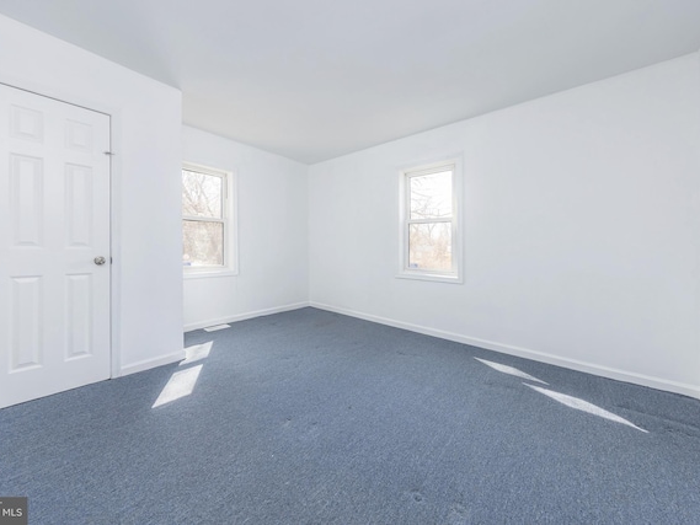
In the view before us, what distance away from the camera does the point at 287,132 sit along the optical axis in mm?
3782

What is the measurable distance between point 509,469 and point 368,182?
12.2 feet

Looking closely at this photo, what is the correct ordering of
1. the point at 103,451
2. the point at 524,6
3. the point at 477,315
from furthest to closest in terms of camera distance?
1. the point at 477,315
2. the point at 524,6
3. the point at 103,451

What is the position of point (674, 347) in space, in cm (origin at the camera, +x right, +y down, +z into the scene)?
(249, 65, 242)

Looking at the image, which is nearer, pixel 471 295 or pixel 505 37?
pixel 505 37

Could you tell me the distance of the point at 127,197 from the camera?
2.42 metres

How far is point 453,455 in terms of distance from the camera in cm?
163

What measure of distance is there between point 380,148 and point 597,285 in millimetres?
2989

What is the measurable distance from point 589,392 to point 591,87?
2558 millimetres

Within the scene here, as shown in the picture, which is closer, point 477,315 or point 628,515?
point 628,515

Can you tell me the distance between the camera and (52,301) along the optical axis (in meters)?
2.08

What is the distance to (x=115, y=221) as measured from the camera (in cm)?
237

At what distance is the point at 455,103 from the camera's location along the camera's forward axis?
309 cm

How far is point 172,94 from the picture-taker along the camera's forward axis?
2.71m

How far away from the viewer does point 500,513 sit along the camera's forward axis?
1284mm

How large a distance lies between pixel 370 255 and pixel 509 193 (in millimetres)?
1980

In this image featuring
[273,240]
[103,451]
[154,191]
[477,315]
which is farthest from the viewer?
[273,240]

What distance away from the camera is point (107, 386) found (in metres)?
2.23

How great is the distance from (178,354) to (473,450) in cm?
258

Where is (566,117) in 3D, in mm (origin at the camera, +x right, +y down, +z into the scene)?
(1968, -1326, 2822)

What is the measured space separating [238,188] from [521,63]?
350cm

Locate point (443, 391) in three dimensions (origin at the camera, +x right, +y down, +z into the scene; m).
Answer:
(0.72, 1.00, 2.35)

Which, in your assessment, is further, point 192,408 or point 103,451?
point 192,408
